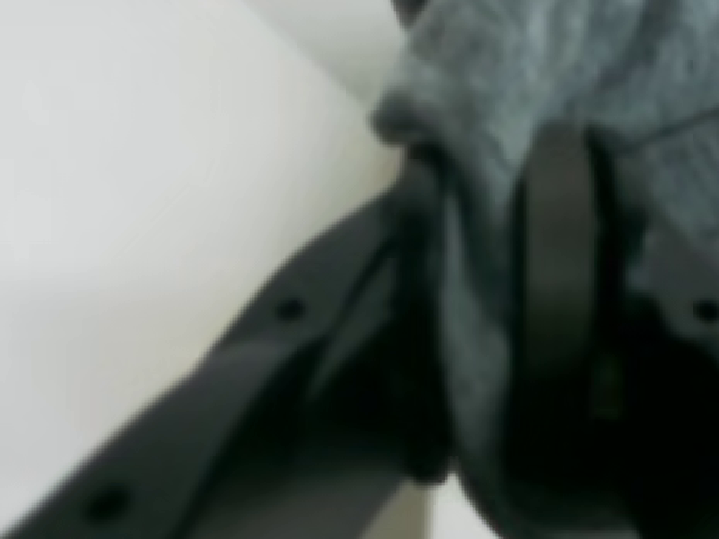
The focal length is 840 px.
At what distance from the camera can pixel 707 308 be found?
8.3 centimetres

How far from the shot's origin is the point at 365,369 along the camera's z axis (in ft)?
0.30

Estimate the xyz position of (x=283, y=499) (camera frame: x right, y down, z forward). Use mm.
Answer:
(-6, 21, 79)

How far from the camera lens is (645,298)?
0.09 metres

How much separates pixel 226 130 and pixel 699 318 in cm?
60.8

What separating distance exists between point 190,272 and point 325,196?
0.523 feet

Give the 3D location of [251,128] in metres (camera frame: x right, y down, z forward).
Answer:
(-0.082, -0.112, 0.686)

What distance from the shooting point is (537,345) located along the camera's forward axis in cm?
9.4

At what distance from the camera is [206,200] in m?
0.64

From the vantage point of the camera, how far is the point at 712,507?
2.92 inches

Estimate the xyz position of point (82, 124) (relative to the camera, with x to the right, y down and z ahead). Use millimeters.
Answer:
(-171, -94, 570)

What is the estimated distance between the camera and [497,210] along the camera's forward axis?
0.10 metres

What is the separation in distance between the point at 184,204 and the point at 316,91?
0.602ft

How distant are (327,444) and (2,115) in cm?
50.1

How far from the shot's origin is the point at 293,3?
70.0 cm

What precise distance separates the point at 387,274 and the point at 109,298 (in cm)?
49.9

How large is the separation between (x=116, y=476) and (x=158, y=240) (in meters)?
0.55

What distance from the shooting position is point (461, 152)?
0.342 feet
